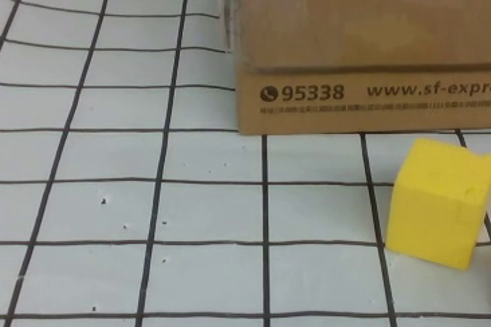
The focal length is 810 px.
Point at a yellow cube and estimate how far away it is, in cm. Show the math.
Position in the image: (443, 189)
Edges: (424, 259), (454, 147)
Size in the image = √((454 − 424)² + (259 − 147)²) = 116 px
Physical size ≈ 4.9 cm
Distance from the camera = focal length × physical size ÷ size in the image = 810 × 4.9 ÷ 116 = 34.2 cm
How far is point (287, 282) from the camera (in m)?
0.330
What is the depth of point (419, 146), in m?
0.340
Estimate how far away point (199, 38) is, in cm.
47.7
